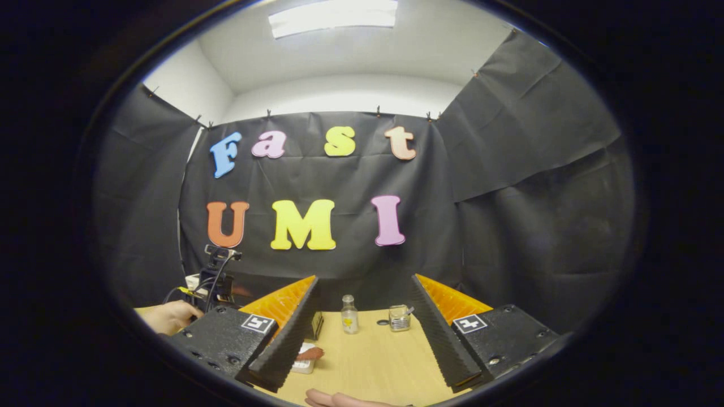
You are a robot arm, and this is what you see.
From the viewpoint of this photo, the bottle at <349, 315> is 54 centimetres away.
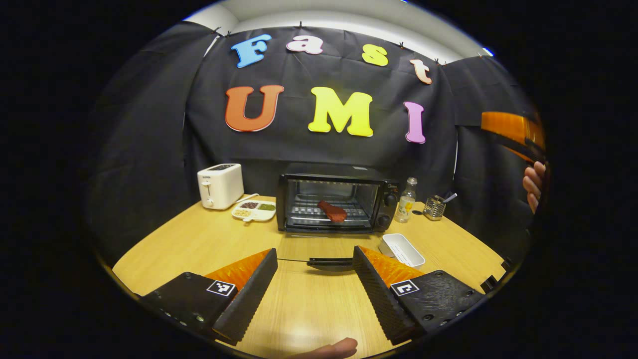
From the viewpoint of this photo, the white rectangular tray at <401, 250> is 33 centimetres away.
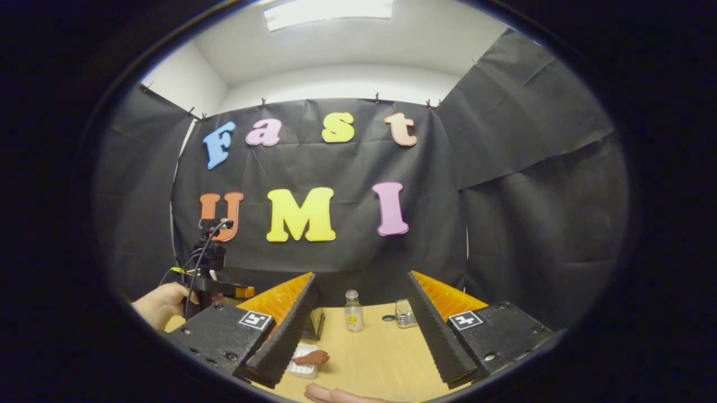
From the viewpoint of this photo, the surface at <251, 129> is 89 centimetres away.
